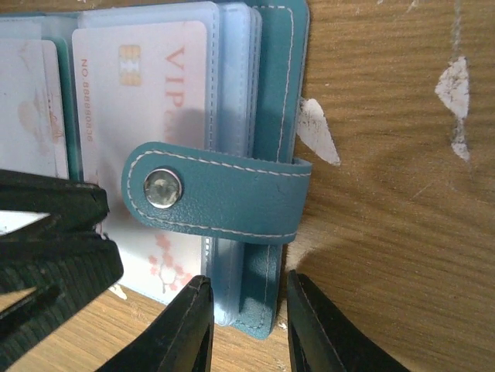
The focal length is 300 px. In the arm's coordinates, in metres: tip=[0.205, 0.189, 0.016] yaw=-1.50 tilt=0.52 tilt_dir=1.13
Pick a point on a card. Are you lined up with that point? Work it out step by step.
Card: pixel (140, 73)
Spot straight below the gripper: (251, 289)
Error right in the image ≈ -0.031 m
Error up in the image ≈ 0.067 m
Image right, in the arm's axes = (cos(yaw), sin(yaw)) = (cos(-1.50), sin(-1.50)) = (0.071, -0.997)
Image up, in the arm's axes = (-sin(yaw), cos(yaw)) = (0.997, 0.071)
Move = error right · image right + error up · image up = -0.031 · (0.071, -0.997) + 0.067 · (0.997, 0.071) = (0.065, 0.036) m
New position = tip + move = (0.205, 0.189) + (0.065, 0.036) = (0.270, 0.225) m
Distance to move = √(0.065² + 0.036²) = 0.074 m
Lined up (within 0.02 m)? 0.074 ≥ 0.02, so no
